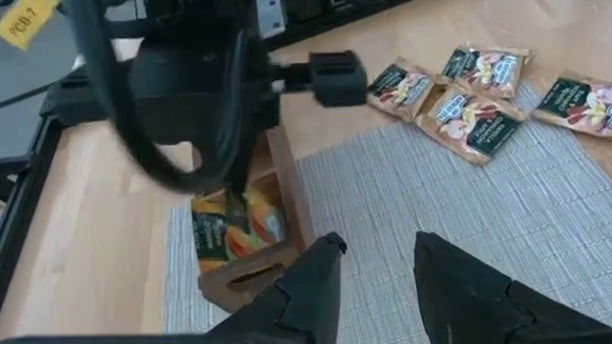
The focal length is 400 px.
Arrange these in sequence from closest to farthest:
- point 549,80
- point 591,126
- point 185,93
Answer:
point 185,93, point 591,126, point 549,80

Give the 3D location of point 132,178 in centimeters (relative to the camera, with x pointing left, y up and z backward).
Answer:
(18.7, -0.7, -44.7)

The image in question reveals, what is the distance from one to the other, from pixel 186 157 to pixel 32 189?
195 millimetres

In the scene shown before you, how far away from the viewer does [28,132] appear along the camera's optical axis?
2.312 metres

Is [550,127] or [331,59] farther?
[550,127]

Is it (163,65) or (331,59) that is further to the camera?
(331,59)

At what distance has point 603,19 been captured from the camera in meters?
0.353

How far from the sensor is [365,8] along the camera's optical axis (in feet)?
1.537

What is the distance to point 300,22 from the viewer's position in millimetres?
483

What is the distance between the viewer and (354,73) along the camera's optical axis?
0.238m

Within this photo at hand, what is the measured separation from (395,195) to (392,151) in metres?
0.046

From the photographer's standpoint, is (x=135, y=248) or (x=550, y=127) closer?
(x=550, y=127)

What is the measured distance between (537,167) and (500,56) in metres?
0.128

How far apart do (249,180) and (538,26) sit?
317mm

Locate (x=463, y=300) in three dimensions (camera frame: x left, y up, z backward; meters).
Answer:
(-0.028, -0.023, -0.070)

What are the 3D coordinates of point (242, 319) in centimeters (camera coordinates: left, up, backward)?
(1.0, -2.3, -6.2)

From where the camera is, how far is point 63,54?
2.767 meters

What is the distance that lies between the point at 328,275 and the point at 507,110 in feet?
1.009

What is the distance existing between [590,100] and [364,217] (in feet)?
0.680

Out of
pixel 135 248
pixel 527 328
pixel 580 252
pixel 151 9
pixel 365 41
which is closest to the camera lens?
pixel 527 328

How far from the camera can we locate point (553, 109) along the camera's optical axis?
314mm

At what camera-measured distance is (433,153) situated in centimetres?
33.4

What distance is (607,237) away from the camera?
0.812 feet
